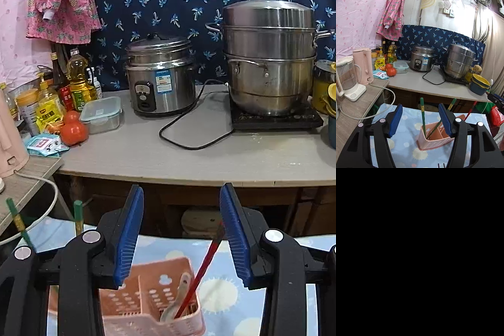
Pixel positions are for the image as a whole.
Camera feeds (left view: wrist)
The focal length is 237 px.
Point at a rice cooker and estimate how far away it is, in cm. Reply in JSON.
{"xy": [158, 75], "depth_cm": 75.2}
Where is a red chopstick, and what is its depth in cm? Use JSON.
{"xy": [203, 266], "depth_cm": 22.2}
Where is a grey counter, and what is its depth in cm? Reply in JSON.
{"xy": [256, 159], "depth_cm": 56.6}
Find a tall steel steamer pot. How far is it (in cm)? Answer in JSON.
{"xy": [269, 60], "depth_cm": 56.5}
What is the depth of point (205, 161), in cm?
58.9
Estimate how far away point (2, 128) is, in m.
0.477
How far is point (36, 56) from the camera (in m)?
0.893
